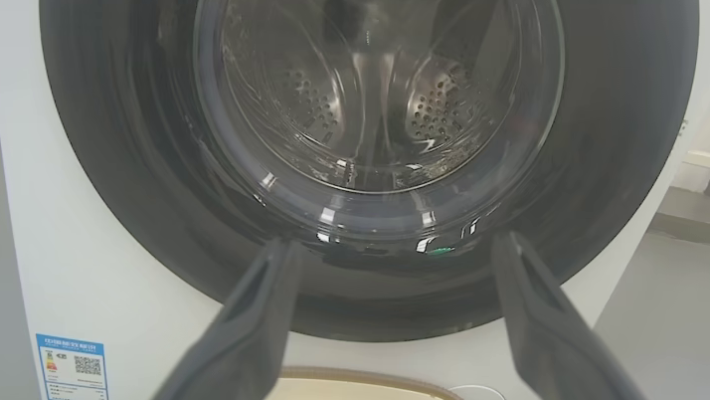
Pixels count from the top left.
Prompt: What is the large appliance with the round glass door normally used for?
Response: Washing clothes.

Prompt: Which object lies further away from the lens, the spot at 649,293 or the door at 619,63?
Response: spot at 649,293

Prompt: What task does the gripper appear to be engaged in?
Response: The gripper appears to be approaching the front of a washing machine, possibly to operate or load it.

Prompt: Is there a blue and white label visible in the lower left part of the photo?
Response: Yes, a blue and white label is visible in the lower left.

